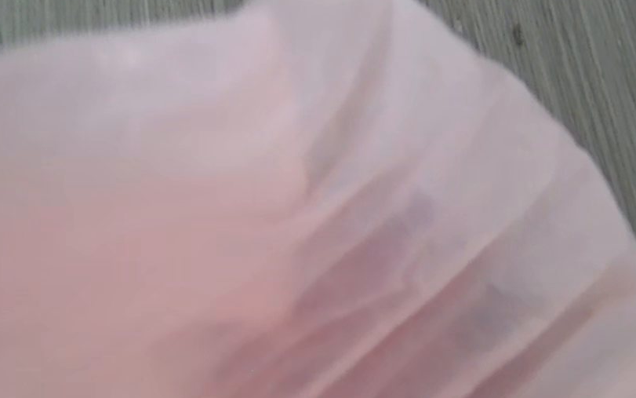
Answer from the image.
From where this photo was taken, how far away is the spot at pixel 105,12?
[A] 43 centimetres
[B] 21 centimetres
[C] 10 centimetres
B
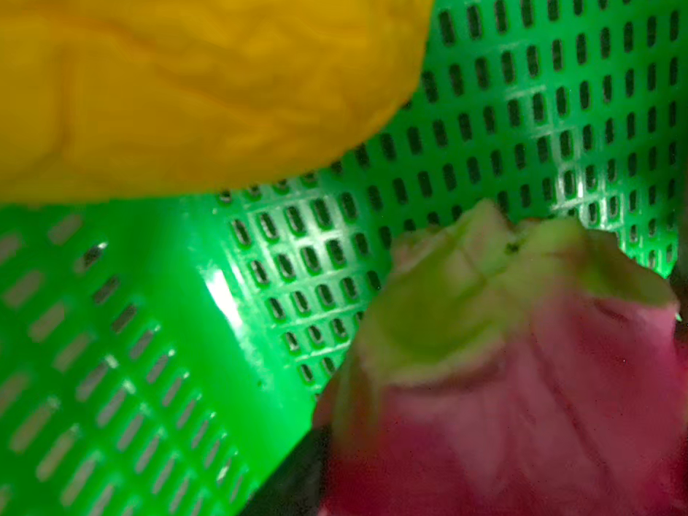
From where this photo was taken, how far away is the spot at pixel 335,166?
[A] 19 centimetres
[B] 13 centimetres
B
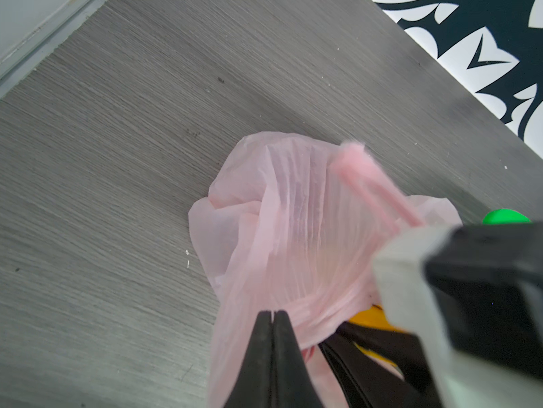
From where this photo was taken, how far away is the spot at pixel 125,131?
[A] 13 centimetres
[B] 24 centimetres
B
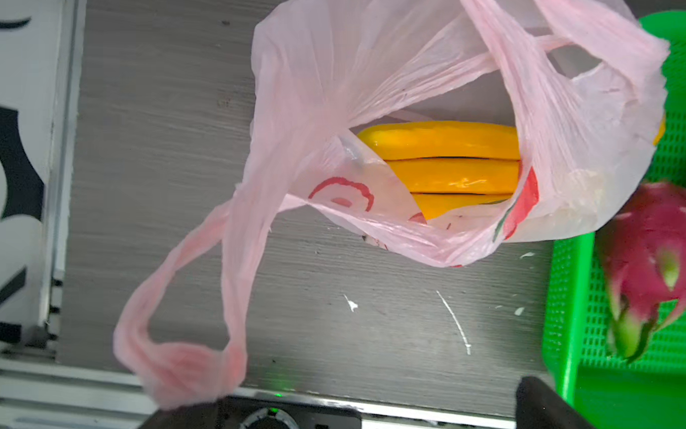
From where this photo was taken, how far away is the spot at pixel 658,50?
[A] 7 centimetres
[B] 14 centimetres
B
